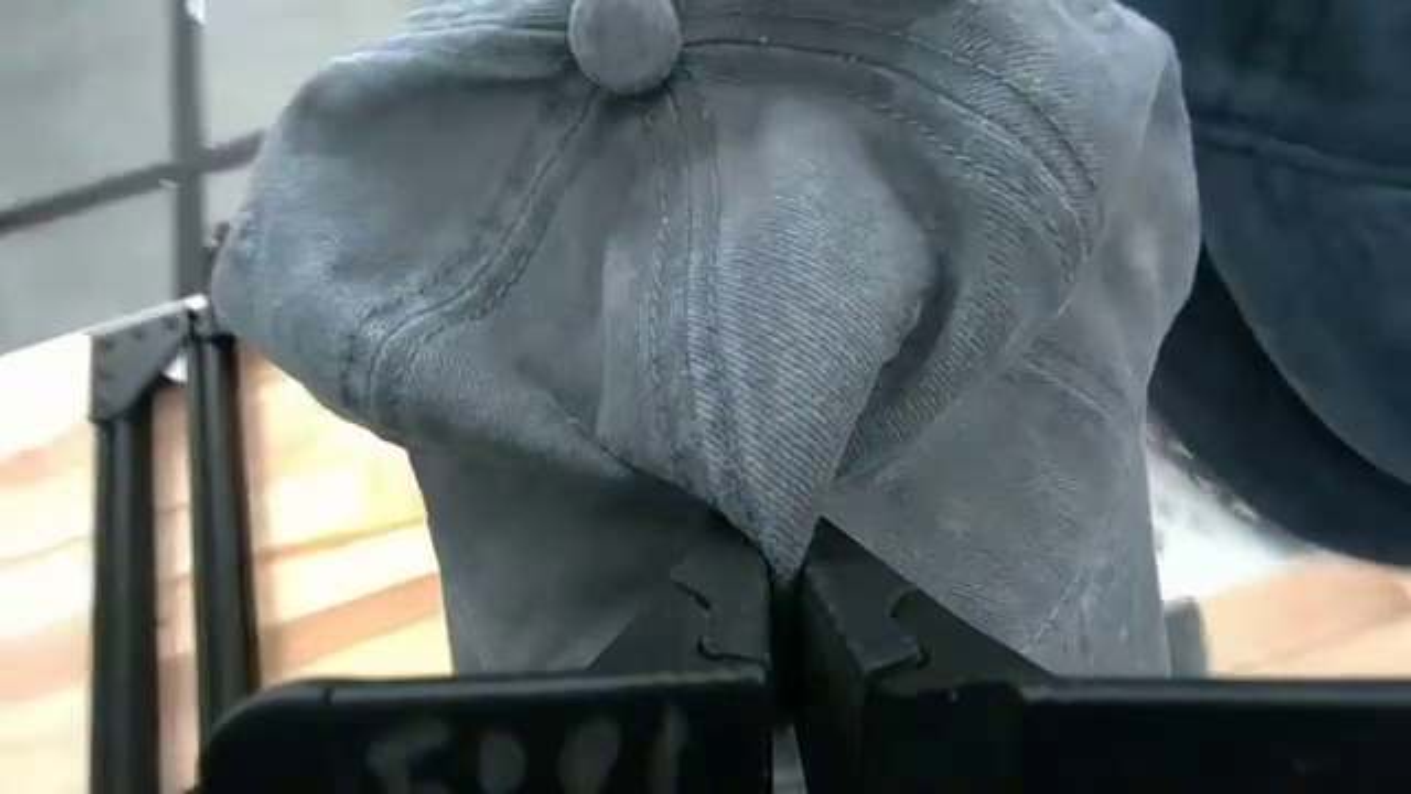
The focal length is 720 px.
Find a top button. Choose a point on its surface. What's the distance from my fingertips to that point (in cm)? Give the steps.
Where the fingertips would meet: pixel (778, 527), depth: about 11.0 cm
Top button: pixel (625, 34), depth: about 10.7 cm
Ahead = object depth - fingertip depth = 10.7 - 11.0 = -0.3 cm
Right of the fingertips: about -2.3 cm
Down from the fingertips: about -7.4 cm
Straight-line distance = sqrt(ahead^2 + right^2 + down^2) = sqrt((-0.3)^2 + (-2.3)^2 + (-7.4)^2) = 7.8 cm
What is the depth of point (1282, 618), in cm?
37.4
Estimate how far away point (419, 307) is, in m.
0.115
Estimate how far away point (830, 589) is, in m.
0.075
